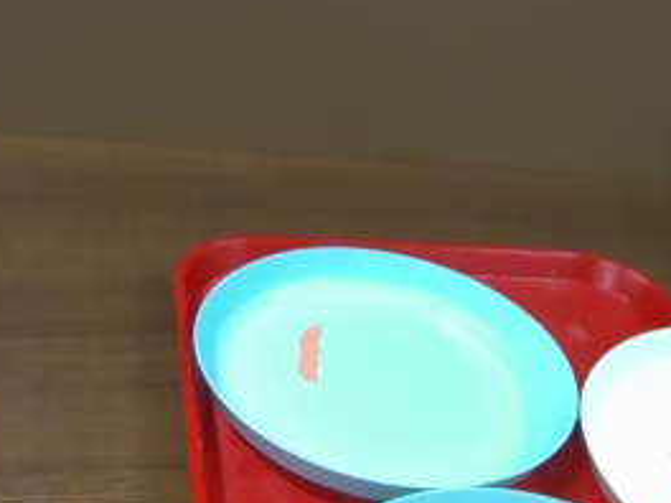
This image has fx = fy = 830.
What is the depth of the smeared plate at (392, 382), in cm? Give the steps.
Physical span ≈ 18.2 cm
Opposite edges: (195, 338), (576, 414)
Span in pixels = √((576 − 195)² + (414 − 338)²) = 389 px
Depth = focal length × physical span ÷ span in pixels = 830 × 18.2 ÷ 389 = 38.8 cm
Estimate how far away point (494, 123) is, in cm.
65.6
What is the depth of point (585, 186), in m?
0.677
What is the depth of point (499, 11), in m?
0.606
